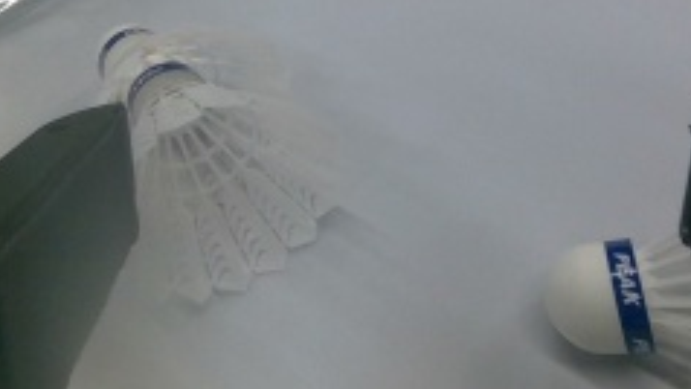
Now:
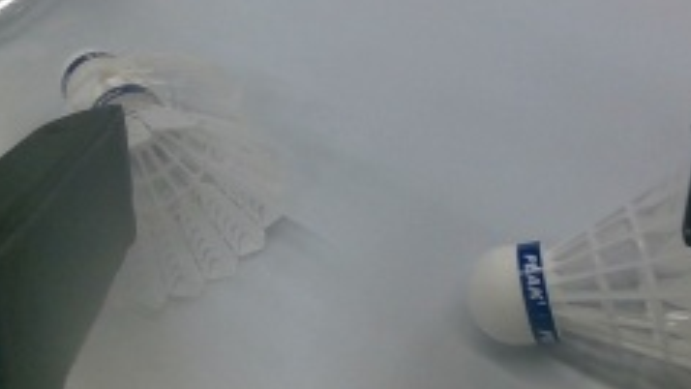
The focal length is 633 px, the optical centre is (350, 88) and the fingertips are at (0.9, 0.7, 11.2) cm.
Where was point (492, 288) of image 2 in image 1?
[576, 291]
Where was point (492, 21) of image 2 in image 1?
[552, 2]
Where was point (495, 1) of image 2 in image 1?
out of view
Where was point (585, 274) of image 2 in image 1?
[684, 278]
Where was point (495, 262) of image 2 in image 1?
[578, 262]
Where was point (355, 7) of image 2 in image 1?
out of view
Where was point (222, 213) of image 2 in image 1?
[270, 201]
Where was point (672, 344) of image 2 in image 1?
out of view
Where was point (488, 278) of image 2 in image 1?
[571, 279]
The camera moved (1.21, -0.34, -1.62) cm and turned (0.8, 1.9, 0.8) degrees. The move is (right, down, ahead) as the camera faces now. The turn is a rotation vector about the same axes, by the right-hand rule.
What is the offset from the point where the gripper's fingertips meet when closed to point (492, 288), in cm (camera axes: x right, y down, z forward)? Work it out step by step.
Same point in image 1: (576, 291)
Lens distortion: small
With the camera's turn undone = (576, 291) rotated by (-0.8, -1.9, -0.8) degrees = (556, 295)
Parallax in x = 556 - 492 = 64 px
Pixels from centre = 556 - 350 = 206 px
Depth = (focal length × move right - pixels from centre × move ahead) / parallax = (633 × 1.21 - 206 × (-1.62)) / 64 = (765.93 - (-333.72)) / 64 = 1099.65 / 64 = 17.2 cm
Right of the camera = (x - centre x) × depth / focal length = (492 - 350) × 17.2 / 633 = 3.9 cm
Down from the camera = (y - centre y) × depth / focal length = (288 - 88) × 17.2 / 633 = 5.4 cm
From the fingertips = (right, down, depth) - fingertips = (3.9, 5.4, 17.2) - (0.9, 0.7, 11.2) = (3.0, 4.7, 6.0) cm
Is that point where the fingertips would close? no
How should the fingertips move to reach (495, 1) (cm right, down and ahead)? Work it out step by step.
Same point in image 1: out of view, so can't triangulate
Estimated depth ≈ 26.5 cm
Right of the camera = (x - centre x) × depth / focal length = (495 - 350) × 26.5 / 633 = 6.1 cm
Down from the camera = (y - centre y) × depth / focal length = (1 - 88) × 26.5 / 633 = -3.6 cm
From the fingertips = (right, down, depth) - fingertips = (6.1, -3.6, 26.5) - (0.9, 0.7, 11.2) = (5.2, -4.3, 15.3) cm
Is that point where the fingertips would close? no
